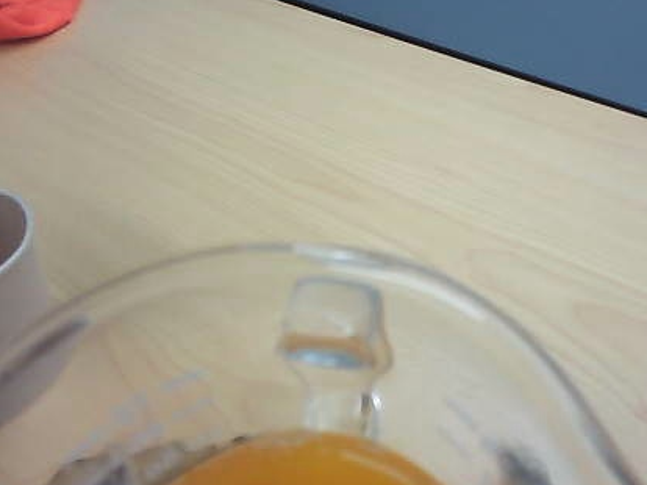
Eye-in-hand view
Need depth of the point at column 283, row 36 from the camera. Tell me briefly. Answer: It's roughly 62.2 centimeters from the lens.
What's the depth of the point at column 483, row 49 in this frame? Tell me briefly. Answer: Approximately 189.7 centimeters.
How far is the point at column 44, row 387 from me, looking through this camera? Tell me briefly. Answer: I'd estimate 35.5 centimeters.
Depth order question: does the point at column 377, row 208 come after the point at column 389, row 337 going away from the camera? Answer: yes
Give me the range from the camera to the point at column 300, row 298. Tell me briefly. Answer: 38.7 centimeters.
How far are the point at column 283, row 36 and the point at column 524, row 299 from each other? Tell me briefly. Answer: About 35.7 centimeters, straight-line.
